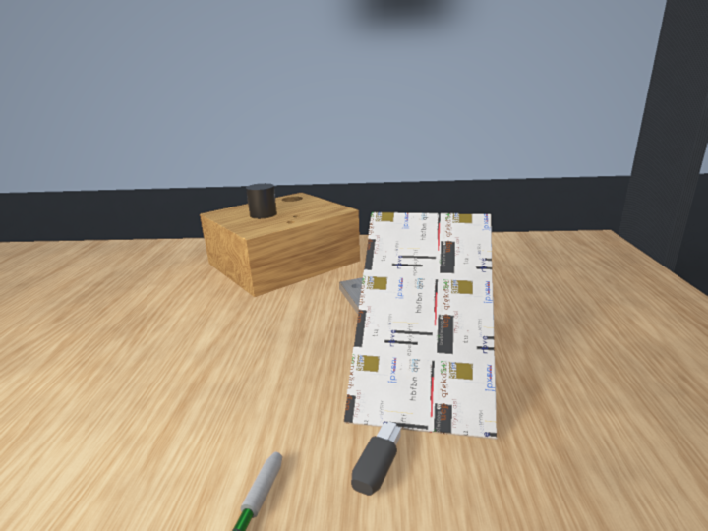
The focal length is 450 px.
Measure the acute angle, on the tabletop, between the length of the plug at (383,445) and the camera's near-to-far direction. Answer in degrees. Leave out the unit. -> 26
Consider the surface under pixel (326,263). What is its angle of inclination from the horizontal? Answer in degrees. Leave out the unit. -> 90
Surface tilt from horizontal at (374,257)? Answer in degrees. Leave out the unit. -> 36
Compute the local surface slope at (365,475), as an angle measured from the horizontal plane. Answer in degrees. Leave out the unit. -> 15
